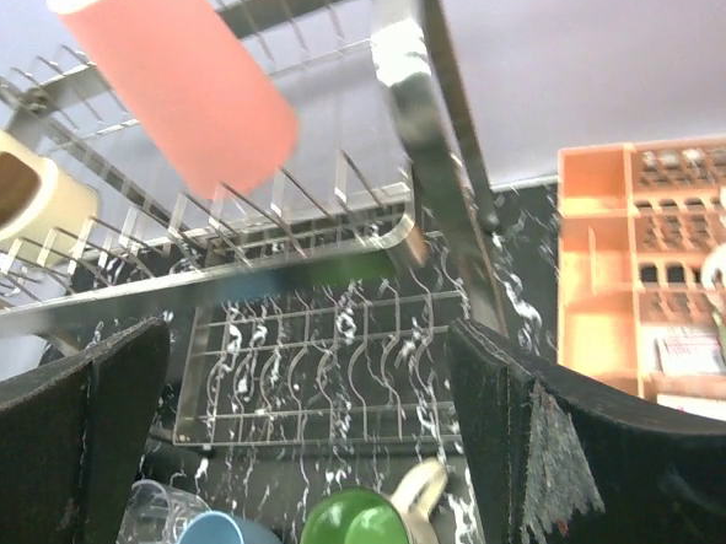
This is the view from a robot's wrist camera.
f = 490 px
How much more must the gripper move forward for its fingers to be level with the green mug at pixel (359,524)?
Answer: around 1.0 inches
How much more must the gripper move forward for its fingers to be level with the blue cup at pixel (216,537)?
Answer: around 1.0 inches
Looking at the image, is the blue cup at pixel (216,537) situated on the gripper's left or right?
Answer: left
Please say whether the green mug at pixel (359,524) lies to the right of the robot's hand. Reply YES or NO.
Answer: YES
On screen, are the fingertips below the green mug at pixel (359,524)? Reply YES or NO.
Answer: NO
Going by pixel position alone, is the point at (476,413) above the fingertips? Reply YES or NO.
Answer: NO
